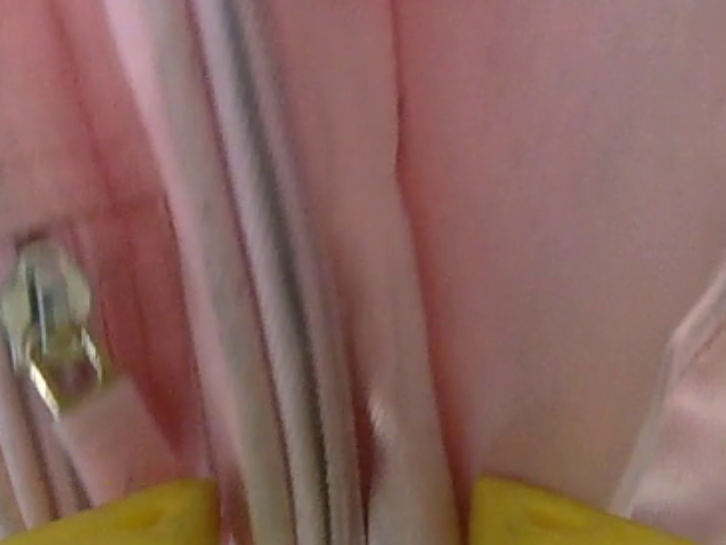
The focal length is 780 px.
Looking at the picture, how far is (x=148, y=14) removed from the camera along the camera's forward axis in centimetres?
7.2

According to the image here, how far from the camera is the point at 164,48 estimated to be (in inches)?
2.87

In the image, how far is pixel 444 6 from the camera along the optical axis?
8.5 centimetres

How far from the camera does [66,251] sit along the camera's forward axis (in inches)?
3.45

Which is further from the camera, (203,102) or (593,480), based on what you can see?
(593,480)

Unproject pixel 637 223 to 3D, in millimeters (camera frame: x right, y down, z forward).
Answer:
(32, -6, 91)

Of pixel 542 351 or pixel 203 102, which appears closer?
pixel 203 102

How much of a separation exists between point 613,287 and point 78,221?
63 millimetres

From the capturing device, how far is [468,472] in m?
0.10

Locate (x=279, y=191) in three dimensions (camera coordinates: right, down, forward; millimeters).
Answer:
(-9, -8, 79)

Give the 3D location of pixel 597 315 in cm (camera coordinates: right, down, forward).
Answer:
(2.8, 0.5, 9.5)

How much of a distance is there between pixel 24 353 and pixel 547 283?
0.06 metres

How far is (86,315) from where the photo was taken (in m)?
0.09

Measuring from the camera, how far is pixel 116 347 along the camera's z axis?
9.1 centimetres

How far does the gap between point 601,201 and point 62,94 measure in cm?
6.3

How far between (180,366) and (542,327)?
4.4 cm

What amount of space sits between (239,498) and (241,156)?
4.1 centimetres

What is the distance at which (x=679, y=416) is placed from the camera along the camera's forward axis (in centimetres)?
10.1

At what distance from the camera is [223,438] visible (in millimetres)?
89

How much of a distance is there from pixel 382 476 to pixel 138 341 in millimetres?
33
